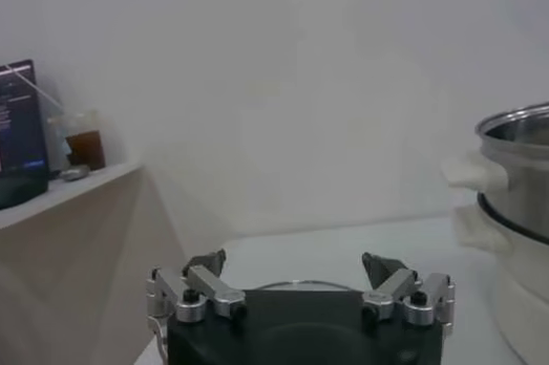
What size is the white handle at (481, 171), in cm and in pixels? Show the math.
Real size ≈ 5.7 cm
Opposite edges: (441, 165), (507, 176)
Size in pixels = sqrt((507 - 441)^2 + (176 - 165)^2) = 67 px
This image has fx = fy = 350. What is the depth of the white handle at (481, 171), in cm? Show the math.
Distance from the camera = focal length * real size / size in pixels = 350 * 5.7 / 67 = 29.8 cm
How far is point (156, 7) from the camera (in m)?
0.685
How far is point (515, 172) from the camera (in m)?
0.271
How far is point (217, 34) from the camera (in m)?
0.673
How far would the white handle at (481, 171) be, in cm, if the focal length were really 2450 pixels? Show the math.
Distance from the camera = focal length * real size / size in pixels = 2450 * 5.7 / 67 = 208.4 cm
